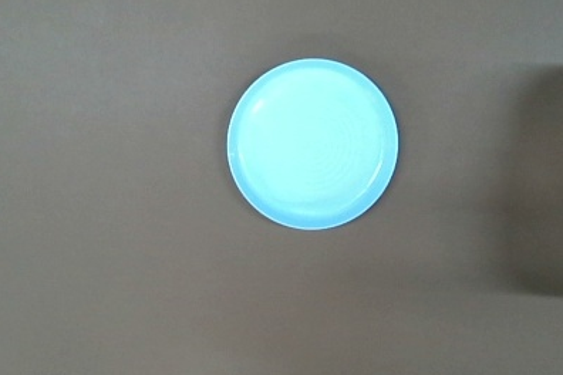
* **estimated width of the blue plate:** 7.3 inches
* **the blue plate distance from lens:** 23.9 inches
